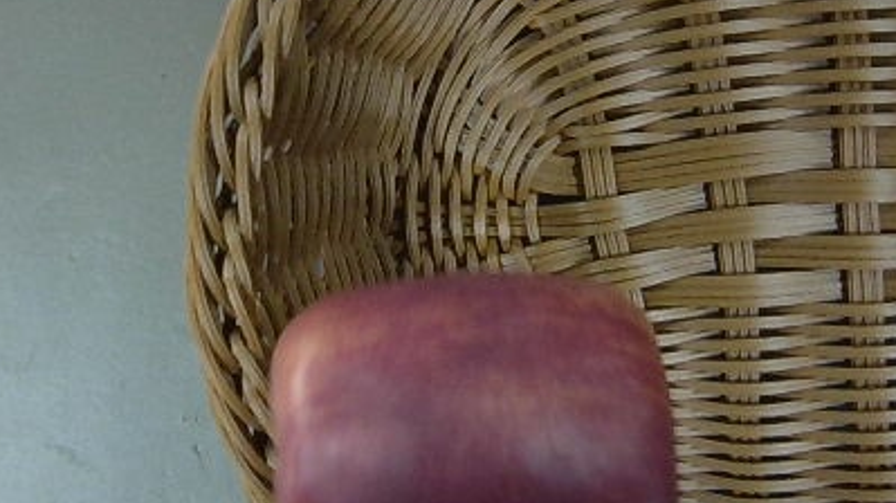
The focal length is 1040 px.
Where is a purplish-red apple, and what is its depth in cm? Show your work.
Location: (474, 479)
Edges: (277, 498), (674, 482)
Span in the image = √((674 − 277)² + (498 − 482)²) = 397 px
Real span ≈ 6.9 cm
Distance from the camera = focal length × real span ÷ span in the image = 1040 × 6.9 ÷ 397 = 18.1 cm
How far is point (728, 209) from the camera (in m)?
0.261
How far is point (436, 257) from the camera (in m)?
0.272
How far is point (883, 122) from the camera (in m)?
0.251
